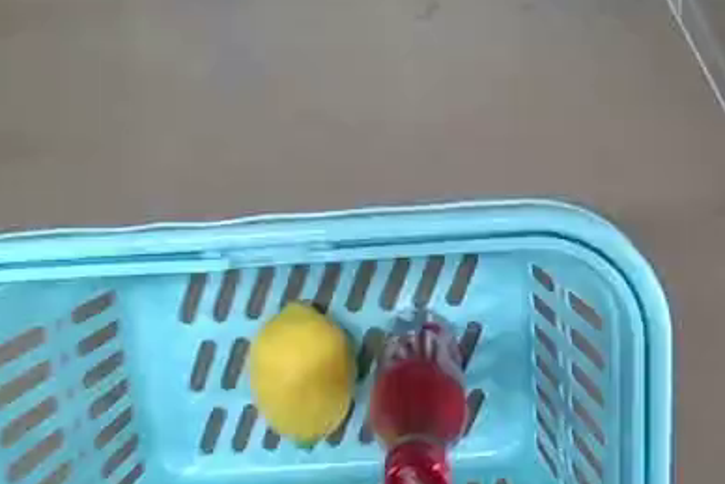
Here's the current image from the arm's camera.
<question>4 in of clearance, enough for the yellow fruit?
Options: Yes | No</question>
<answer>Yes</answer>
<question>How far away does the red drink bottle sit from the point where this was shot?
Options: 6.9 in | 13.6 in</question>
<answer>13.6 in</answer>
<question>Depth estimate for the blue basket, please.
Options: 5.9 in | 11.0 in</question>
<answer>11.0 in</answer>
